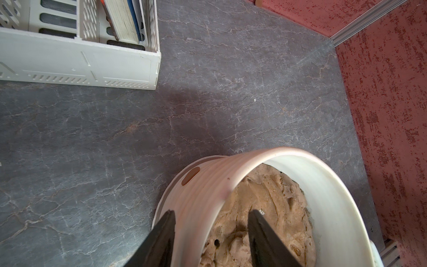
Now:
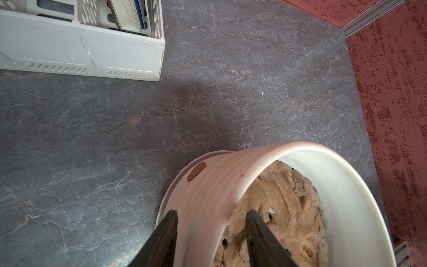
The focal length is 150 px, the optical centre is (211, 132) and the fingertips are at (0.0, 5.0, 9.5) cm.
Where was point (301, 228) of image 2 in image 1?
[289, 228]
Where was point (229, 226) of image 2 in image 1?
[220, 227]
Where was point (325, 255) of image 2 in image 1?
[312, 253]
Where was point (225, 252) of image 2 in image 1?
[217, 252]
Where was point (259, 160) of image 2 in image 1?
[244, 164]
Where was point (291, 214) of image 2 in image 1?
[279, 215]
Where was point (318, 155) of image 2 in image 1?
[301, 159]
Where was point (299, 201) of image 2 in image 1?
[287, 203]
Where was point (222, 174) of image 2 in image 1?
[212, 178]
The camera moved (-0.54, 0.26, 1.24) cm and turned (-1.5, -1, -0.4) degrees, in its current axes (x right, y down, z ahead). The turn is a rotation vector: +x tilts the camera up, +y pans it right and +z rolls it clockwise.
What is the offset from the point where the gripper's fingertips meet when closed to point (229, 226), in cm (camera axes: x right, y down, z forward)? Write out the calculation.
In image 1: (220, 227)
Lens distortion: small
With the camera's turn undone = (220, 227) rotated by (1.5, 1, 0.4) degrees = (222, 222)
Disparity in x = 222 − 229 = -7 px, too small to triangulate
Estimated depth ≈ 15.2 cm
Right of the camera ≈ 1.8 cm
Down from the camera ≈ 8.9 cm
From the fingertips = (right, down, depth) − fingertips = (1.8, 8.9, 15.2) − (0.0, 5.0, 9.5) = (1.8, 3.9, 5.7) cm
Between the fingers? no
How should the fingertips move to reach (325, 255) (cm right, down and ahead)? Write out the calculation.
In image 1: (312, 253)
Lens distortion: small
With the camera's turn undone = (312, 253) rotated by (1.5, 1, 0.4) degrees = (313, 249)
Disparity in x = 313 − 325 = -12 px
Pixels from centre = 313 − 211 = 102 px
Depth = (focal length × move right − pixels from centre × move ahead) / disparity = (150 × (-0.54) − 102 × 1.24) / (-12) = (-81 − 126.48) / (-12) = -207.48 / (-12) = 17.3 cm
Right of the camera ≈ 13.2 cm
Down from the camera ≈ 13.3 cm
From the fingertips = (right, down, depth) − fingertips = (13.2, 13.3, 17.3) − (0.0, 5.0, 9.5) = (13.2, 8.3, 7.8) cm
Between the fingers? no
